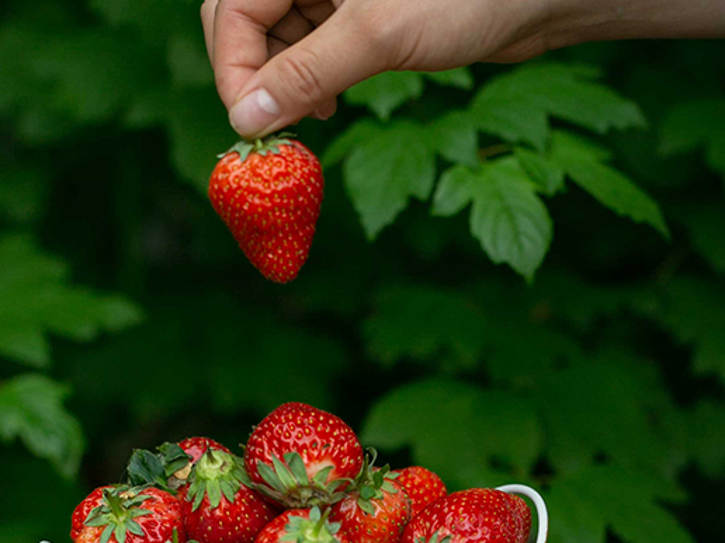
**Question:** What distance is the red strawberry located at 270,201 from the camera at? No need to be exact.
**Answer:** I'd estimate 66cm.

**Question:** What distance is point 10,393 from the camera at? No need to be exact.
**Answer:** I'd estimate 90cm.

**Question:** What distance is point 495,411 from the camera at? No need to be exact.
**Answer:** I'd estimate 86cm.

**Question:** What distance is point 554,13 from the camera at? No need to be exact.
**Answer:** I'd estimate 72cm.

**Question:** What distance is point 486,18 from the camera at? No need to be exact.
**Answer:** I'd estimate 69cm.

